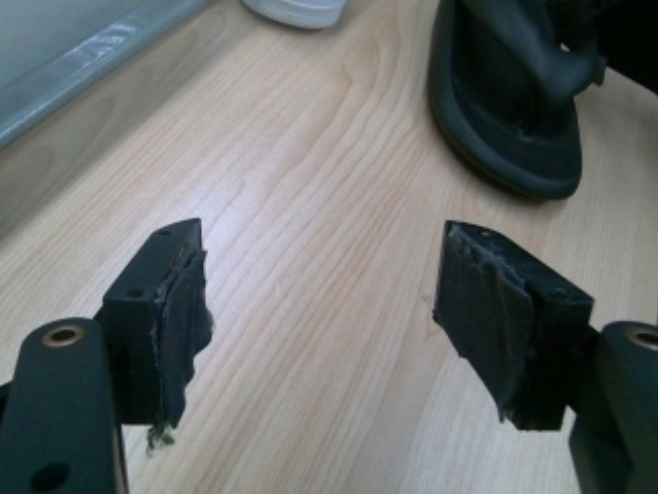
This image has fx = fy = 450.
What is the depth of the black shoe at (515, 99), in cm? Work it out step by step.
Physical size ~ 9.1 cm
Opposite edges: (430, 99), (572, 99)
Apparent size = 572 - 430 = 142 px
Depth = focal length * physical size / apparent size = 450 * 9.1 / 142 = 28.8 cm
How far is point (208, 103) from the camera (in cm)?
27.6
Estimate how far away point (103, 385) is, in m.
0.060
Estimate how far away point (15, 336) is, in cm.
18.8
